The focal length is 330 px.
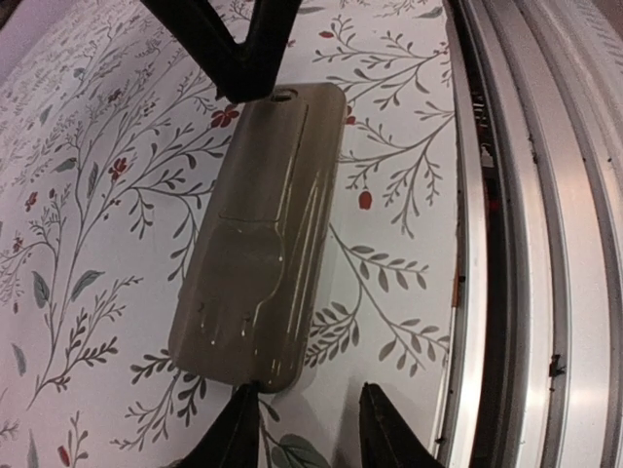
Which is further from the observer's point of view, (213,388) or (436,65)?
(436,65)

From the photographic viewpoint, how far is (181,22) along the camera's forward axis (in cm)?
7.4

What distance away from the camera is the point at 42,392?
0.402ft

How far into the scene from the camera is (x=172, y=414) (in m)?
0.109

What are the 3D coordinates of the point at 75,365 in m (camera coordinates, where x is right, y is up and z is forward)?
(-0.115, -0.066, 0.126)

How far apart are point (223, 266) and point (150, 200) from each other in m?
0.078

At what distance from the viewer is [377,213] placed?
12.9cm

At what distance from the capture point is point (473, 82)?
157 millimetres

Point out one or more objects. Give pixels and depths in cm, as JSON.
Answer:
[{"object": "brushed aluminium rail", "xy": [526, 244], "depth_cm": 11.1}]

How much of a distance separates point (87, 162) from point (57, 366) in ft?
0.433

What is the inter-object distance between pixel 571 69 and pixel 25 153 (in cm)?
43.1

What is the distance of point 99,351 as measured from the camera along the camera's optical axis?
127 mm

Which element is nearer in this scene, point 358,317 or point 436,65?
point 358,317

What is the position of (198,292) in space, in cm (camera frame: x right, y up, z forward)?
(-3.7, -2.1, 10.7)

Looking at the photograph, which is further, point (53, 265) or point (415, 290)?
point (53, 265)

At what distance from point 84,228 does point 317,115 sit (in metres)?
0.144

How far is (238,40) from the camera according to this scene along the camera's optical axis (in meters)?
0.209

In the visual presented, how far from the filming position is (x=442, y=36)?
0.171m
